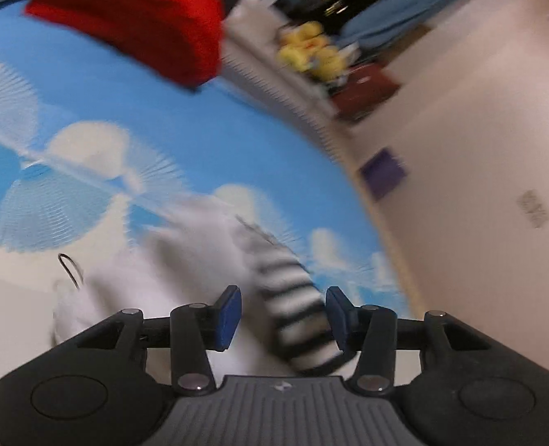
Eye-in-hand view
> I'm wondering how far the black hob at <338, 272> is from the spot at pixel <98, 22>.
no black hob in this image
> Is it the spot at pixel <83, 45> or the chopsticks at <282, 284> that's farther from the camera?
not in view
> So how far away from us is the spot at pixel <83, 240> in this picture?
33 centimetres
> 200 centimetres — is the spot at pixel <422, 58> closer than that to the camera? Write 1 for yes and 0 for no.
1
> Locate the blue-and-white bed cover and estimate the distance from the camera (centimetres).
<68, 142>, 38 centimetres
